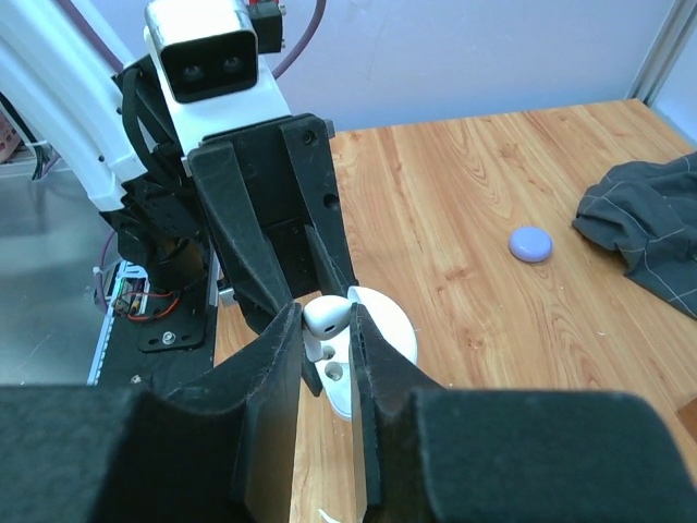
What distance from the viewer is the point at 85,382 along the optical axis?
0.451 metres

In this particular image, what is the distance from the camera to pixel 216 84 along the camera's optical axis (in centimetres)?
19.9

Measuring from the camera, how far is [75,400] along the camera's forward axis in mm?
33

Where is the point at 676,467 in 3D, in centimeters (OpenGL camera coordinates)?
(2.5, -1.6, -3.1)

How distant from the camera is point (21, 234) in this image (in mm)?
575

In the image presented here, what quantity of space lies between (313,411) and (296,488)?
0.224 feet

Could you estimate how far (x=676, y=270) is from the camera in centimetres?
46.4

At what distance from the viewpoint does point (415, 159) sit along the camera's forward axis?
0.648 meters

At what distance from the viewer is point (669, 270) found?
466 mm

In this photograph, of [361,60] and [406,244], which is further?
[361,60]

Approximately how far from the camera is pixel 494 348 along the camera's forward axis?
440mm

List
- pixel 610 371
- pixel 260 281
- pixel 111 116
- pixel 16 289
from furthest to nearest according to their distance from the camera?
1. pixel 16 289
2. pixel 610 371
3. pixel 111 116
4. pixel 260 281

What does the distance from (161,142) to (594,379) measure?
1.446 feet

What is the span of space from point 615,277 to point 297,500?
422 millimetres

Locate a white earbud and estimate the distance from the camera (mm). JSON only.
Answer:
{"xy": [328, 316], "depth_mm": 136}

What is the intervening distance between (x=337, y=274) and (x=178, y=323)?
33.2 cm

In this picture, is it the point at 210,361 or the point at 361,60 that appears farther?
the point at 361,60

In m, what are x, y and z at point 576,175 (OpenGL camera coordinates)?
(0.334, 0.120, -0.607)
